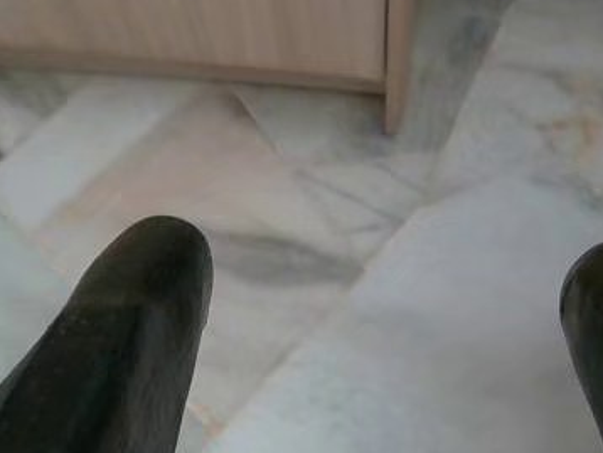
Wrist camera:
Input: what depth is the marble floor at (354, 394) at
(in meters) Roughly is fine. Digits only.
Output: 0.66
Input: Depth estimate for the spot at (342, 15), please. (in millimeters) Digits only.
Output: 672
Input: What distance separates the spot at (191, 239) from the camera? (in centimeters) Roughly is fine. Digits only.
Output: 10
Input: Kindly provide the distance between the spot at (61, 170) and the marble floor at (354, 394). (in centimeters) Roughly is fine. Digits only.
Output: 45
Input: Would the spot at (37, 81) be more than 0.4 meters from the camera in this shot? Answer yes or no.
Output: Yes
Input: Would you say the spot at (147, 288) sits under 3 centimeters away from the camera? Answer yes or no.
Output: No
